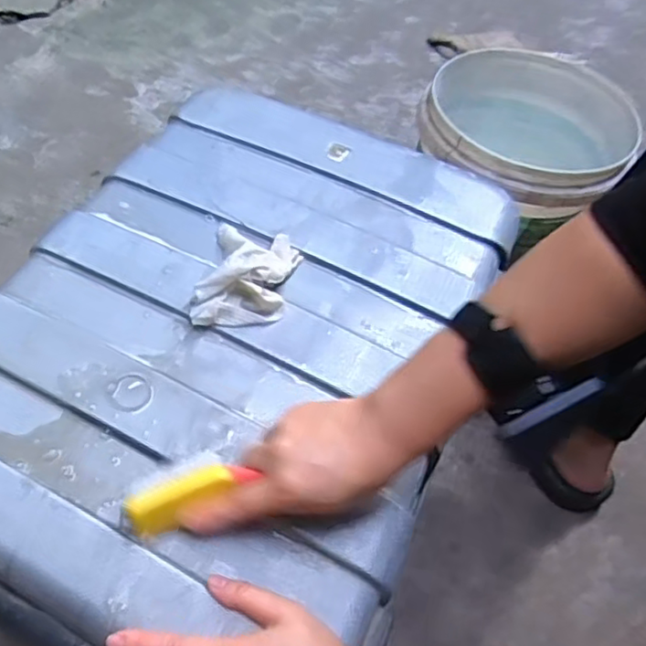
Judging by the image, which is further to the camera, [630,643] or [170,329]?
[630,643]

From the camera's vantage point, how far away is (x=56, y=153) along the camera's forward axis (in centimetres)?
99.8

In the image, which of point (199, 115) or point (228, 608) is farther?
point (199, 115)

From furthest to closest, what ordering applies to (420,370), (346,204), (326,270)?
(346,204)
(326,270)
(420,370)

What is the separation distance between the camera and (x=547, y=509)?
2.563 ft

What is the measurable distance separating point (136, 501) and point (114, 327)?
0.169 meters

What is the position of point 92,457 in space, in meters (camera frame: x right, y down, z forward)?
(-0.178, 0.102, 0.469)

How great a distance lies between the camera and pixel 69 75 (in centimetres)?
111.8

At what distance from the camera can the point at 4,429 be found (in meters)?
0.471

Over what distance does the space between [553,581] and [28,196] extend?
2.909 ft

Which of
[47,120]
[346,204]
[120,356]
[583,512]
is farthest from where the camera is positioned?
[47,120]

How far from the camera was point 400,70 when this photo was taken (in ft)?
4.158

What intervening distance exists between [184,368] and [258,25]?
101.3 centimetres

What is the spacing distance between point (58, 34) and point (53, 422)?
102.1 cm

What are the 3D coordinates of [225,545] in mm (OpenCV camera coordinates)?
(-72, 156, 451)

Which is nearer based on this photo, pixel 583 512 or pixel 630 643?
pixel 630 643

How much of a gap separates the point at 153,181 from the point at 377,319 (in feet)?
0.907

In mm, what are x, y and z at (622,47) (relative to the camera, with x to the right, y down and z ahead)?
(636, -595, 1383)

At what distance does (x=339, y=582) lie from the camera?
1.497 ft

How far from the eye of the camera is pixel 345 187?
67.5 cm

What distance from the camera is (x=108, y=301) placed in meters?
0.545

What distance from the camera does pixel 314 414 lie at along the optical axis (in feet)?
1.447

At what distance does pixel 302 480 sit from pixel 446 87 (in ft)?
2.216
